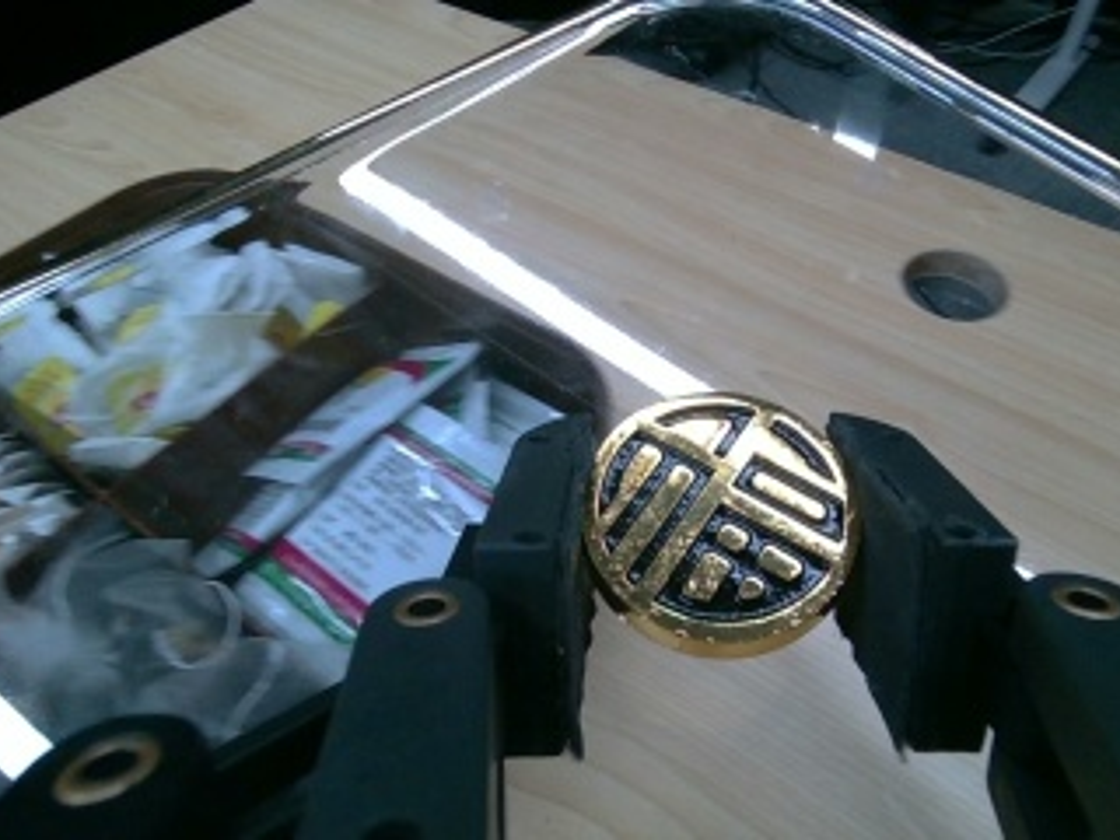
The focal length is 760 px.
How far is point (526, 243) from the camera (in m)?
0.389
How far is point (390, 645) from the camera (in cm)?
6.1
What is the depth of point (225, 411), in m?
0.268
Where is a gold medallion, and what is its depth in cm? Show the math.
Location: (719, 491)
Edge pixels: (721, 393), (721, 656)
Size in the image = 656 - 393 = 263 px
True size ~ 3.1 cm
Depth = focal length * true size / size in the image = 760 * 3.1 / 263 = 9.0 cm
